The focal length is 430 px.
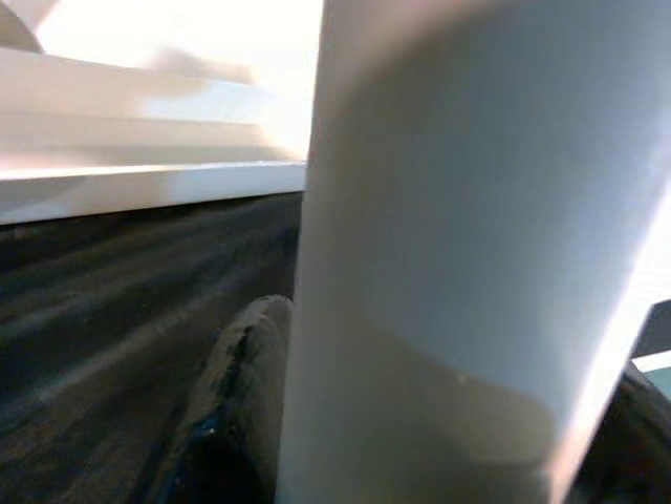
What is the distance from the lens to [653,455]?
0.054m

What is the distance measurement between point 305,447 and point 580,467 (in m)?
0.040

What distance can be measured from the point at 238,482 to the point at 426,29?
65 mm

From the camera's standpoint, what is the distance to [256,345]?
0.226ft

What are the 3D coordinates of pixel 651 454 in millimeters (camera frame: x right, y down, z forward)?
(42, 27, 56)

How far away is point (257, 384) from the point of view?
6.5cm

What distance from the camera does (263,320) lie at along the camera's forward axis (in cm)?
7.4

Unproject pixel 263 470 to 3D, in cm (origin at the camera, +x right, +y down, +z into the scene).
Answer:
(-1.1, 3.3, 6.2)

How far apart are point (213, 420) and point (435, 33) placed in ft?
0.192

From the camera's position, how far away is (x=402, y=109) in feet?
0.179

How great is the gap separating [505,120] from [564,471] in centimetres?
4.9

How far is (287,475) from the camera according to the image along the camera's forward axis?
0.211 feet

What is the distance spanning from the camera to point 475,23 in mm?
51

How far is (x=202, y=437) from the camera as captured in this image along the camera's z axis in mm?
57

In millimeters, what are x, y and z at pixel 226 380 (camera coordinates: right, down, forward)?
(-16, 20, 63)

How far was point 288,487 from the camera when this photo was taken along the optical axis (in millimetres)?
64
